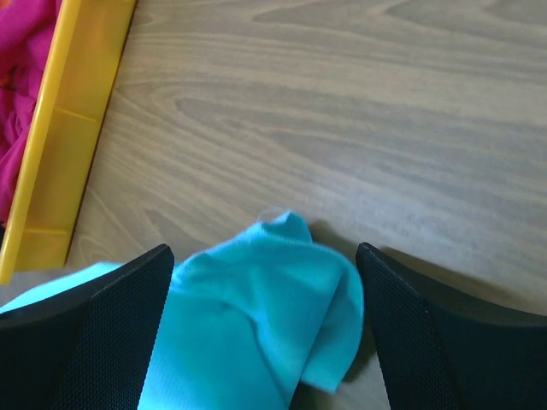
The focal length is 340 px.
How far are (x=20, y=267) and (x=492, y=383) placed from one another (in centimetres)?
40.8

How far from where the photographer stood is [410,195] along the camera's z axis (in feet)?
0.479

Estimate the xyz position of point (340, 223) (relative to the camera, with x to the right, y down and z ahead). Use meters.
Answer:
(0.032, 0.008, 0.166)

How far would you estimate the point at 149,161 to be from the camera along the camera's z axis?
287 mm

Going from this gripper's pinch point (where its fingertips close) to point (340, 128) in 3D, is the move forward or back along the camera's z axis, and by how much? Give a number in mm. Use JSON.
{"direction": "forward", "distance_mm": 23}

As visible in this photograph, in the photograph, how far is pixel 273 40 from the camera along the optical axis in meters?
0.211

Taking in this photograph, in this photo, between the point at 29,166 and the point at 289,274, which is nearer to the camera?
the point at 289,274

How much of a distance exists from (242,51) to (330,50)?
0.073 meters

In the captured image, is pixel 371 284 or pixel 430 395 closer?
pixel 430 395

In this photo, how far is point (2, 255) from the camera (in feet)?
1.046

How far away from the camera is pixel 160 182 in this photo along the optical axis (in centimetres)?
27.3

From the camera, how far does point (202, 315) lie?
15.4cm

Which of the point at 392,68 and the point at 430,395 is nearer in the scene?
the point at 430,395

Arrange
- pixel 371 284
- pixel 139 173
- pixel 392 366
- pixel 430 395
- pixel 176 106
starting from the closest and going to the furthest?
1. pixel 430 395
2. pixel 392 366
3. pixel 371 284
4. pixel 176 106
5. pixel 139 173

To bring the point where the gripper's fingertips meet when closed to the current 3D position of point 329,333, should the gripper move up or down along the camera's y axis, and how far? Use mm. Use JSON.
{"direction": "down", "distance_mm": 37}

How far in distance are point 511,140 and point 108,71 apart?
0.358 meters

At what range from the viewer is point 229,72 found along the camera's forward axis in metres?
0.235

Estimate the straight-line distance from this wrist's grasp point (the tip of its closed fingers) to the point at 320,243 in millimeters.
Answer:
36

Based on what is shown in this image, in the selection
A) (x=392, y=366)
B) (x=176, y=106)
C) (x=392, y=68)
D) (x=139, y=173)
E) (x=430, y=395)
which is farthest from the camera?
(x=139, y=173)

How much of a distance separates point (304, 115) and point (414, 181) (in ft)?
0.241

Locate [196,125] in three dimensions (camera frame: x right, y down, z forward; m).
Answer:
(-0.060, -0.061, 0.252)

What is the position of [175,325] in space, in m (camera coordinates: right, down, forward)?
(-0.045, 0.053, 0.150)

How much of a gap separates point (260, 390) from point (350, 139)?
0.123 m

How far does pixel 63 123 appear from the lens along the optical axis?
323mm

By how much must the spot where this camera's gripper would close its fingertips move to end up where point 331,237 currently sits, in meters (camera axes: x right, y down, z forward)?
(0.034, -0.004, 0.019)

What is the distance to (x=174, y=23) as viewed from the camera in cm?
29.1
